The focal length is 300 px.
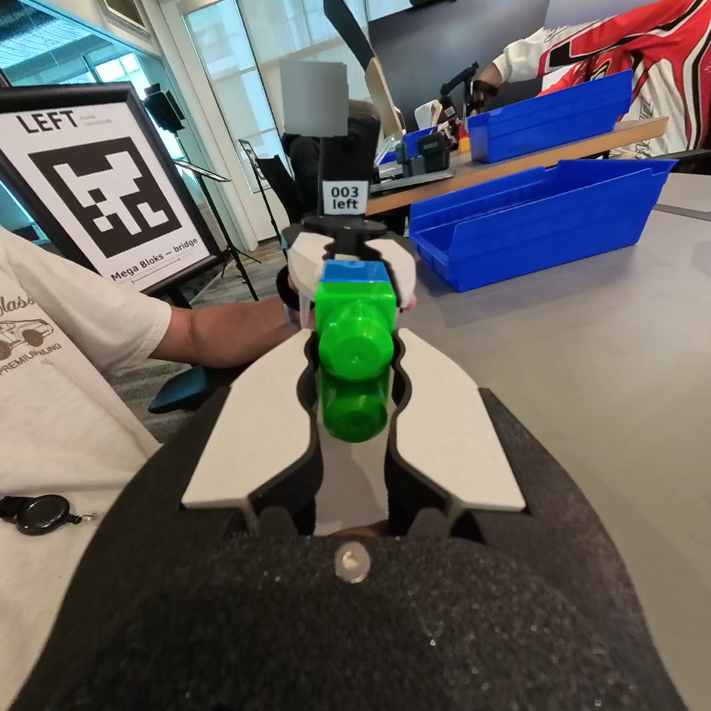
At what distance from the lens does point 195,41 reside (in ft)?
12.529

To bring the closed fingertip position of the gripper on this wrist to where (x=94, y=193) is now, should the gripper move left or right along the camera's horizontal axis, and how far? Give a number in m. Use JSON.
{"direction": "left", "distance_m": 0.415}

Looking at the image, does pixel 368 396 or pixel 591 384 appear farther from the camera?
pixel 591 384

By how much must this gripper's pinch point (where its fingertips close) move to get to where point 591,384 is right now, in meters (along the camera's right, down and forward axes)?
(0.204, 0.035, 0.114)

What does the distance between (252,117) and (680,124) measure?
16.310ft

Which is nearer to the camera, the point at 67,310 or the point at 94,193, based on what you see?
the point at 67,310

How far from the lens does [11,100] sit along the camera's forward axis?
395mm

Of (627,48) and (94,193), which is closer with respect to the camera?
(94,193)

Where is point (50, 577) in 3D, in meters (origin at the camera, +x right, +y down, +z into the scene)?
(-0.247, 0.180, 0.242)

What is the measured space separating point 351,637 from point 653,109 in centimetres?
150.0

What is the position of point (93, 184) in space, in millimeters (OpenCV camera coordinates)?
(-415, -272, 473)

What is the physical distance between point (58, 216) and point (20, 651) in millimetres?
520

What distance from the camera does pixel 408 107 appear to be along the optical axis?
3159 millimetres

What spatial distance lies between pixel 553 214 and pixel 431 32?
12.677ft

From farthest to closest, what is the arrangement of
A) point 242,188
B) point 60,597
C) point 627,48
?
point 242,188 → point 627,48 → point 60,597

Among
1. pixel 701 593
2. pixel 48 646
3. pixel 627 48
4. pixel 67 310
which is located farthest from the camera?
pixel 627 48

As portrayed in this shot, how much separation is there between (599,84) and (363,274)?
0.876 meters

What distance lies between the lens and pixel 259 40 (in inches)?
151.19

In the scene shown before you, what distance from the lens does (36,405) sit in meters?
0.280

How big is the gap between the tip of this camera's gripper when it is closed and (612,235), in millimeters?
479

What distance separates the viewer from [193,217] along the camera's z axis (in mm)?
604

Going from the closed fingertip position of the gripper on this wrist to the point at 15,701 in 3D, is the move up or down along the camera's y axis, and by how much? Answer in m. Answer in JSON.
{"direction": "down", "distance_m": 0.055}

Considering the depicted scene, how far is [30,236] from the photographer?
3142 mm

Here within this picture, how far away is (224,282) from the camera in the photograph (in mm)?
3701

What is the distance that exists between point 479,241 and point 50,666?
45.4cm

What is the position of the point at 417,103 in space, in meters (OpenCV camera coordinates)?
(0.653, -2.654, 3.141)

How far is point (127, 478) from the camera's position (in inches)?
12.50
